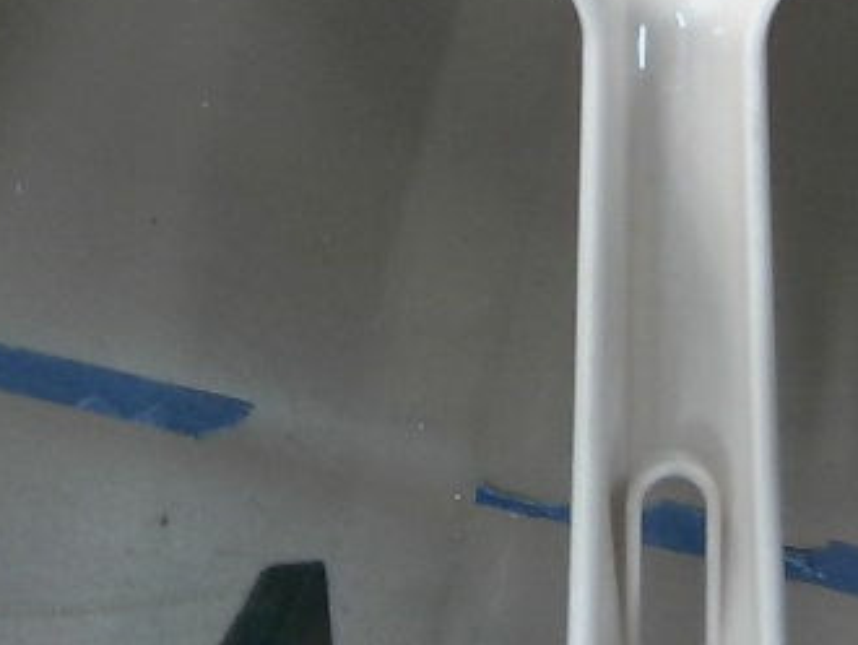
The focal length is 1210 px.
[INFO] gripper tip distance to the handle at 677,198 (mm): 54
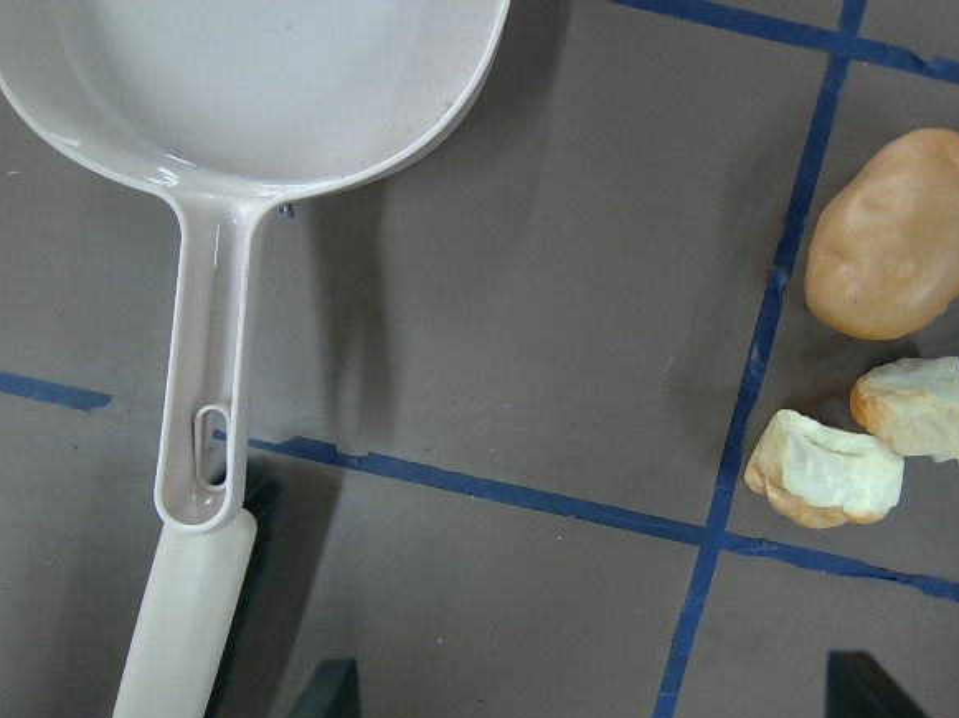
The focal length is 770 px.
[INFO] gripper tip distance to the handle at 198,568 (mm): 236
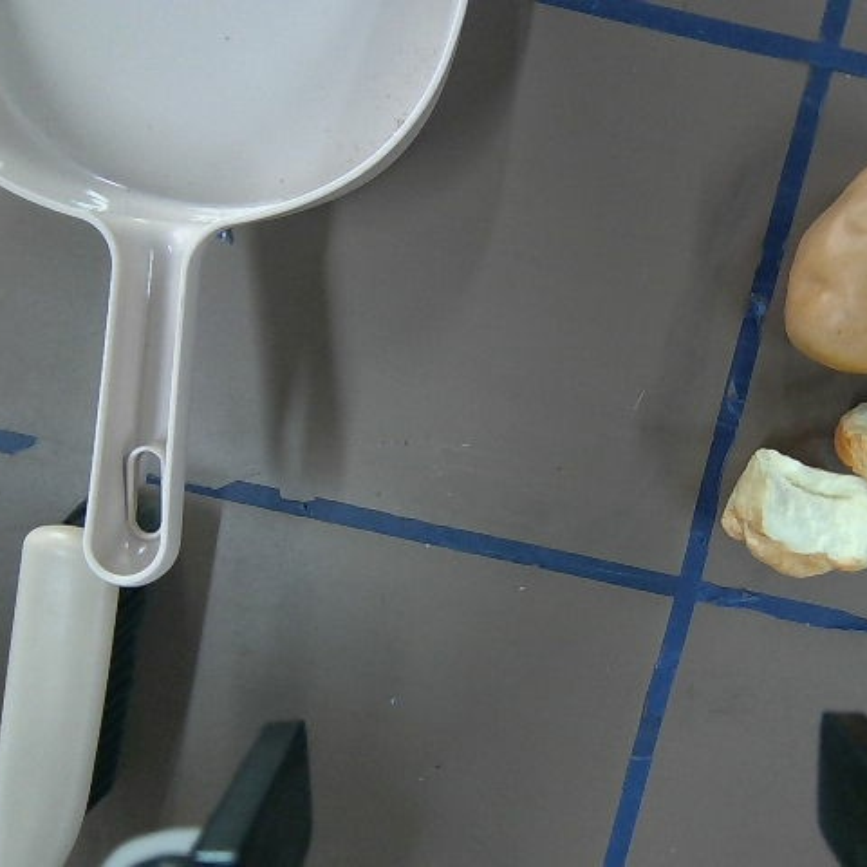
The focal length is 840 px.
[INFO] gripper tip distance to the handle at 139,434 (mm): 197
